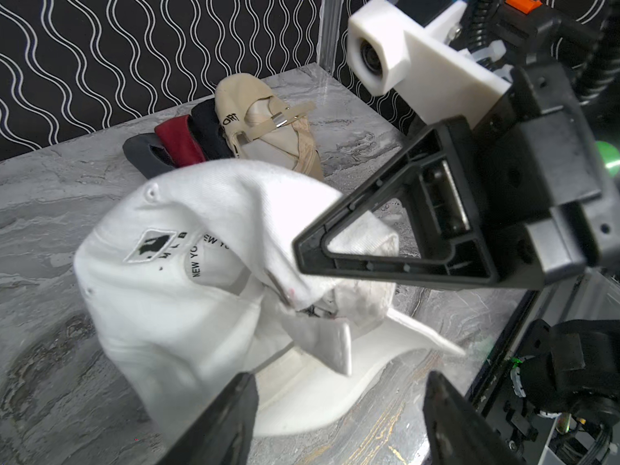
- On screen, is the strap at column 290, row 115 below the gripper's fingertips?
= no
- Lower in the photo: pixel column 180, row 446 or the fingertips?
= pixel column 180, row 446
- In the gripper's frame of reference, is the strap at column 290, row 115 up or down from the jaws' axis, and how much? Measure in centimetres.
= 4.5 up
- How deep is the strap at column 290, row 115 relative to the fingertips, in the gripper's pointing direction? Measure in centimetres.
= 42.4
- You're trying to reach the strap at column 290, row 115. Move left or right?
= left
